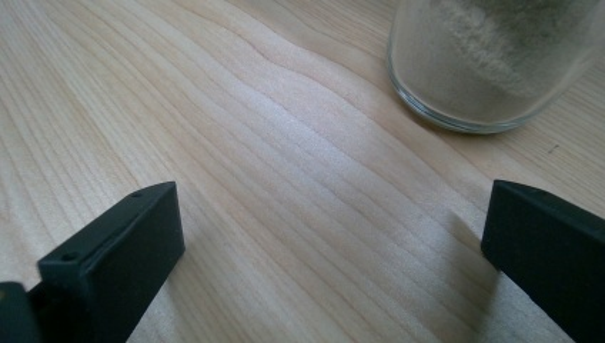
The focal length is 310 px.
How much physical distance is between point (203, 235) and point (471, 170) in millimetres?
110

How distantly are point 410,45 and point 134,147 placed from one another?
0.12 m

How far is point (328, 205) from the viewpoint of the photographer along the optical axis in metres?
0.12

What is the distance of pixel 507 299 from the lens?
10.5 cm

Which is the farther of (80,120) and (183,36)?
(183,36)

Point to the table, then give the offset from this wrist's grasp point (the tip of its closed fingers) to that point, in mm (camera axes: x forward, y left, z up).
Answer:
(286,156), offset (17, 15, 13)

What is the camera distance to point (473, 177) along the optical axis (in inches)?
4.96

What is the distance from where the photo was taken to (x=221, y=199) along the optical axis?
120 mm

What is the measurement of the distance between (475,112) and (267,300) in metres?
0.11

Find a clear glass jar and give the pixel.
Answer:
(492, 65)

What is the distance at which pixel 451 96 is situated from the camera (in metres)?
0.12

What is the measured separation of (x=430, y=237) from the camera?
0.11 metres

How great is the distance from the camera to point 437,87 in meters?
0.12

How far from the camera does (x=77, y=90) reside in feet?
0.47

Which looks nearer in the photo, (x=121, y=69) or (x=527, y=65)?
(x=527, y=65)

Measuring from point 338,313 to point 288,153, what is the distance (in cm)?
6.3

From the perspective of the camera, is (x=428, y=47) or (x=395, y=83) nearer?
(x=428, y=47)

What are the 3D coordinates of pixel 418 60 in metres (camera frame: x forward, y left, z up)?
(0.120, -0.046, 0.043)

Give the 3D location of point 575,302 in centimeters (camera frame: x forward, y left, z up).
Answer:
(6.3, -5.6, -2.7)
